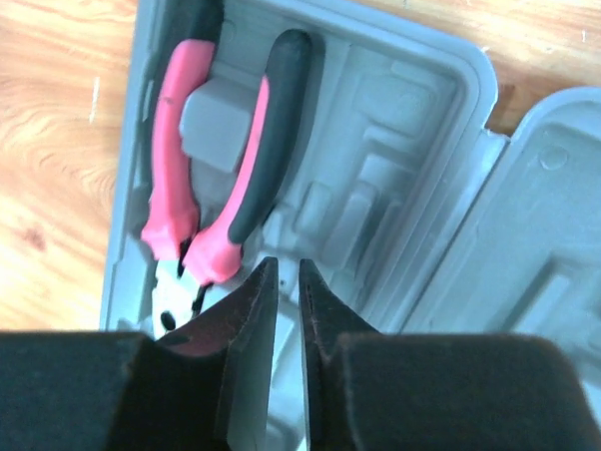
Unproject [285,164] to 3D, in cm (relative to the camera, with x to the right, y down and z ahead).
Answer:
(-0.6, -2.3, 14.2)

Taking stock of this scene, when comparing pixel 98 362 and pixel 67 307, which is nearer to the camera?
pixel 98 362

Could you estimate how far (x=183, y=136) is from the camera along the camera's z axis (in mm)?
149

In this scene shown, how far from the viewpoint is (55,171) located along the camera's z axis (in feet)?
0.686

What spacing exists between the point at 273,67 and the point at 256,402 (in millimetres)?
101

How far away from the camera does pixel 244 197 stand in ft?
0.473

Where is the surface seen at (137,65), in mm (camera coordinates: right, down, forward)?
(-61, -60, 143)

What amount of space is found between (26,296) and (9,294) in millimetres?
17

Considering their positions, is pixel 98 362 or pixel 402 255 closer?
pixel 98 362

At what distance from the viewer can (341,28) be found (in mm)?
114

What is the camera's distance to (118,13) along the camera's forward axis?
0.165m

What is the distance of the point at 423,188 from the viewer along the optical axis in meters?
0.122

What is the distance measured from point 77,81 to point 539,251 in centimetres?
21.1

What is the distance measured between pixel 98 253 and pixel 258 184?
0.422ft

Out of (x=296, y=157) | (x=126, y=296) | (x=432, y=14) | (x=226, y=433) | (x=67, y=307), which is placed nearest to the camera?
(x=226, y=433)

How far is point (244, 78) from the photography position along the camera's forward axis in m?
0.144

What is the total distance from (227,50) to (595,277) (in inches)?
5.91

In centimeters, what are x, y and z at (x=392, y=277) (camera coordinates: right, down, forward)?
(3.3, 1.9, 13.9)

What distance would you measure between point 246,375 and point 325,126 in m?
0.094

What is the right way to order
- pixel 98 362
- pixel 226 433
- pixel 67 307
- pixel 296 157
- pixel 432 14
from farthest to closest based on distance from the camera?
pixel 67 307, pixel 296 157, pixel 432 14, pixel 226 433, pixel 98 362

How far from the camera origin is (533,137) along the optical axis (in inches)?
4.63

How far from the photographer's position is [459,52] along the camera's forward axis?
106 millimetres

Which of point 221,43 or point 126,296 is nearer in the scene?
point 221,43
